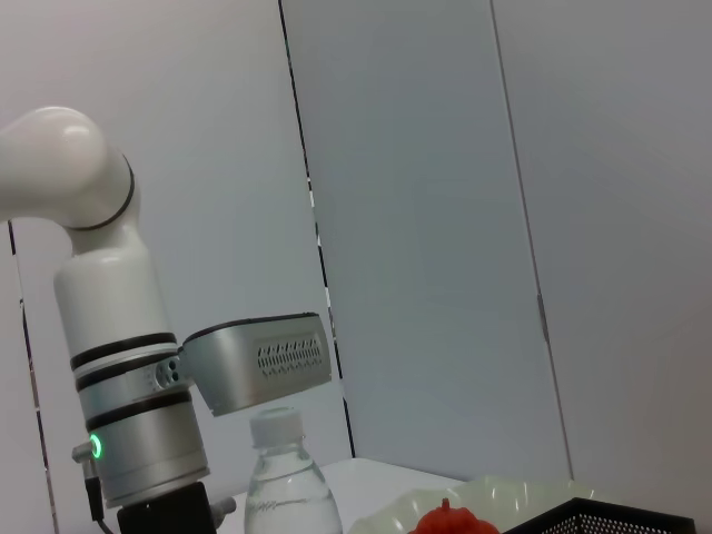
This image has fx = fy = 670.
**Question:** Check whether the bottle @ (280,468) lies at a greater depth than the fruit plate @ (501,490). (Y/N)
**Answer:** N

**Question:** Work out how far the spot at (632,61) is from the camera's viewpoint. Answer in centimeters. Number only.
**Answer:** 56.1

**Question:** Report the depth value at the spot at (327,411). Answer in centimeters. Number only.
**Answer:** 99.3

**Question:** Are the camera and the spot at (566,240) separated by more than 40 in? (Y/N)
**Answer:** N

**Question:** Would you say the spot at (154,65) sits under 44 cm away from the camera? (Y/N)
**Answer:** N

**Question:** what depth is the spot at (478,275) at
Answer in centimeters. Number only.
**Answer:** 73.9

